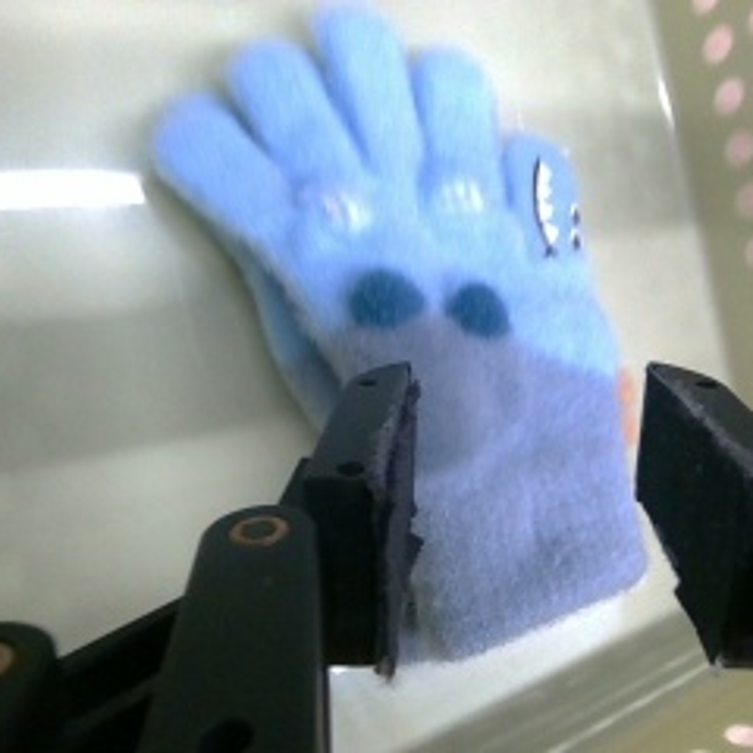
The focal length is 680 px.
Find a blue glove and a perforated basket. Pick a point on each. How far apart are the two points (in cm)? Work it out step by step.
Blue glove: at (393, 218), depth ≈ 12.3 cm
Perforated basket: at (51, 415), depth ≈ 12.9 cm
Gap in the image plane ≈ 7.5 cm
Depth gap = 12.9 − 12.3 = 0.6 cm
Straight-line distance = √(gap in the image plane² + depth gap²) = √(7.5² + 0.6²) = 7.5 cm
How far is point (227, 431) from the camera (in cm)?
14.5
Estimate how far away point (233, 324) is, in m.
0.147
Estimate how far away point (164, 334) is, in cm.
14.0
